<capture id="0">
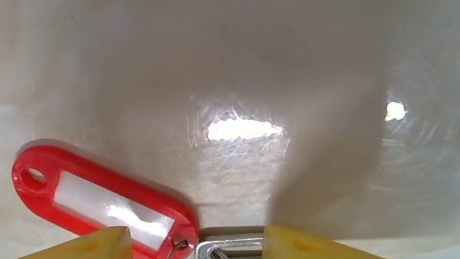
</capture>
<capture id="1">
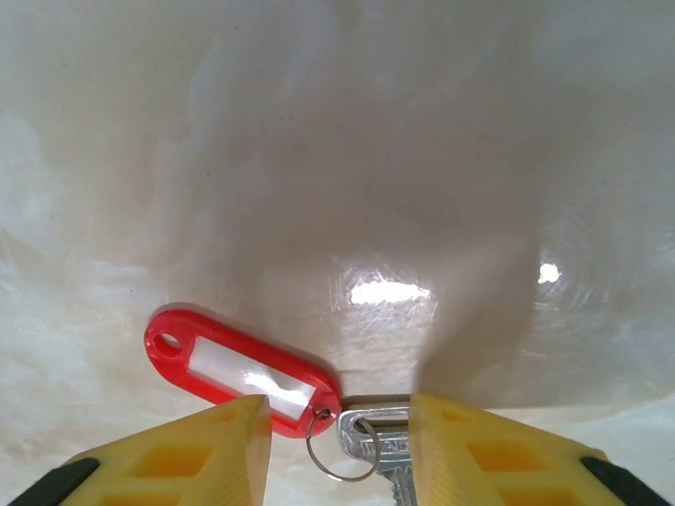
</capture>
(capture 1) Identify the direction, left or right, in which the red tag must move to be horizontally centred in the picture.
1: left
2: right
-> 2
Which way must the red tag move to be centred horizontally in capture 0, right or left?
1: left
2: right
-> 2
